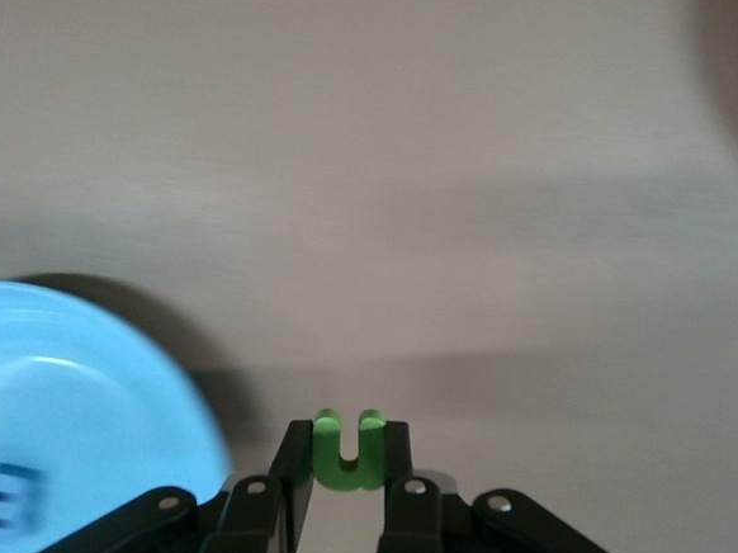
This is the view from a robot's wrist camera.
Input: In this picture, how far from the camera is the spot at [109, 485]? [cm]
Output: 23.5 centimetres
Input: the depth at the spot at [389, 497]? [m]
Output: 0.115 metres
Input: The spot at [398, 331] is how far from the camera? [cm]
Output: 22.7 centimetres
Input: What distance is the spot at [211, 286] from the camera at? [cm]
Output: 22.7 centimetres
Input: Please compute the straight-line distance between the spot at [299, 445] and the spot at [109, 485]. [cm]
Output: 14.8 centimetres
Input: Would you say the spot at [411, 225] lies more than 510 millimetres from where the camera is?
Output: No
